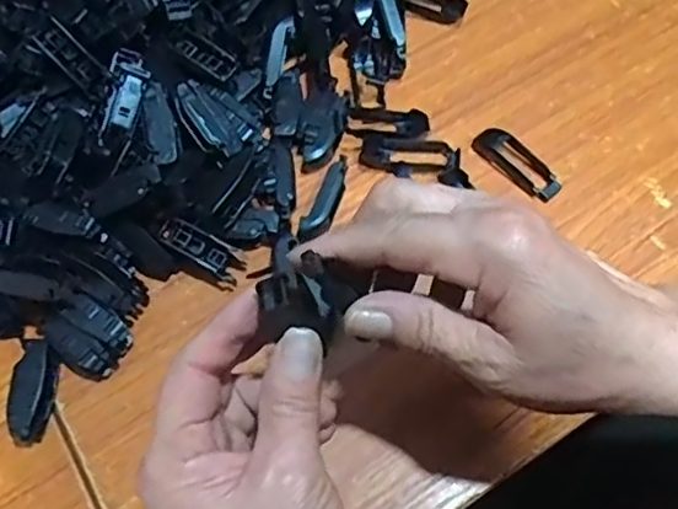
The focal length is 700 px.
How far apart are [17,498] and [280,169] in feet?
0.710

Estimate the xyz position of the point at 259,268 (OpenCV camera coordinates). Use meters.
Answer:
(-0.044, 0.008, 0.384)

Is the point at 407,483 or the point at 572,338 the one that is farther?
the point at 407,483

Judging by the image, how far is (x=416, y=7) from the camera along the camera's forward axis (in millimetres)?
455

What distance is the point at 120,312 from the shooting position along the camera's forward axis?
0.360 metres

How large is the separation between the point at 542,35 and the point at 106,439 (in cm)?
35.4

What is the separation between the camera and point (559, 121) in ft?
1.363

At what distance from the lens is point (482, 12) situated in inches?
18.06

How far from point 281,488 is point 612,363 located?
4.81 inches

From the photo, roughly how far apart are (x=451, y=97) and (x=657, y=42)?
0.441ft

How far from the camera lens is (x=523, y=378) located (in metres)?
0.245

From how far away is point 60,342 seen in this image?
35.7 centimetres

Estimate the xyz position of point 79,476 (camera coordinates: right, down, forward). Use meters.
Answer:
(-0.127, 0.108, 0.340)

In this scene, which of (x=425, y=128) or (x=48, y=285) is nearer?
(x=48, y=285)

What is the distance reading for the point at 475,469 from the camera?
33.3 centimetres

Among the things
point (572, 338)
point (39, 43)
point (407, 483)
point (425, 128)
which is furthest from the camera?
point (425, 128)

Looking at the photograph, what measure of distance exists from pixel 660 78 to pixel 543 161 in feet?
0.312

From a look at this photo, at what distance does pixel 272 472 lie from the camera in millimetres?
245

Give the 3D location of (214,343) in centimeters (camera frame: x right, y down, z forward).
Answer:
(-4.8, 3.4, 26.7)

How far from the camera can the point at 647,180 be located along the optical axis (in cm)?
39.5

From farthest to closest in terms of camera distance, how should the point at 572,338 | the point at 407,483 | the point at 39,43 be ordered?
1. the point at 39,43
2. the point at 407,483
3. the point at 572,338

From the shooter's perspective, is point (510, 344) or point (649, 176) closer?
point (510, 344)

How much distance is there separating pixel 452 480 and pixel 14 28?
333 millimetres
